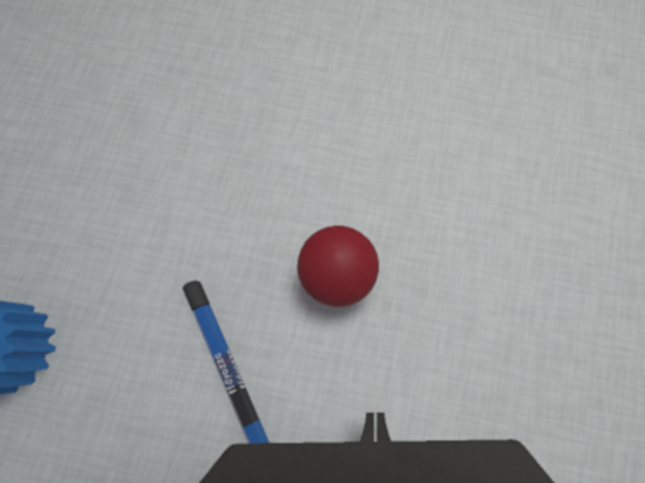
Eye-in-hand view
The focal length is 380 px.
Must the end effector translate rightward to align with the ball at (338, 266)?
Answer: no
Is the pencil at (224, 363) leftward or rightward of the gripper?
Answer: left
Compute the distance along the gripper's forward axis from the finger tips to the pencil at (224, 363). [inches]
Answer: 0.7 in
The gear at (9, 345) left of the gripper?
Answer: yes
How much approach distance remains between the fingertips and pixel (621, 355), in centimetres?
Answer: 3.1 cm
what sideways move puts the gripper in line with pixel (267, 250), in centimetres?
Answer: 5.3 cm to the left
